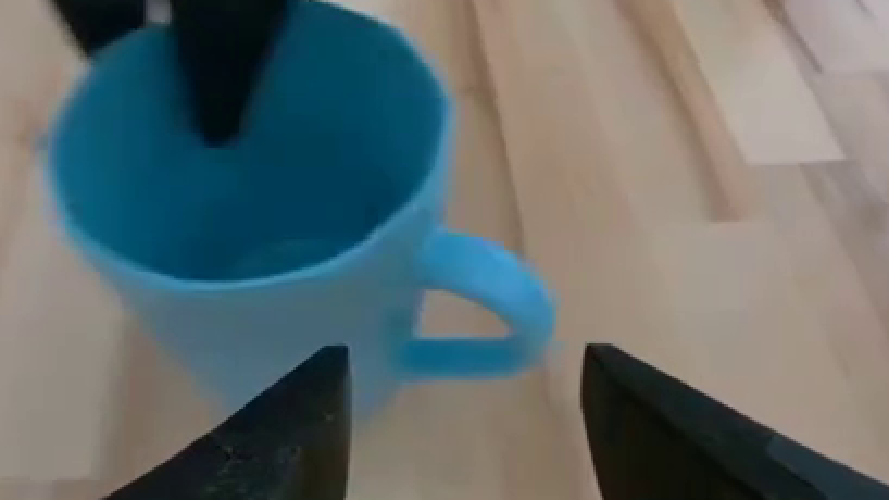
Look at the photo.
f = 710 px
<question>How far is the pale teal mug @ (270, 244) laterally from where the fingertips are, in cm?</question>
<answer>5.3 cm left</answer>
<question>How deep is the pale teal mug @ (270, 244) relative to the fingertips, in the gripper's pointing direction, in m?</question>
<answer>0.110 m</answer>
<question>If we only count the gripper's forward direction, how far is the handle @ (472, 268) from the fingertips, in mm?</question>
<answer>39 mm</answer>
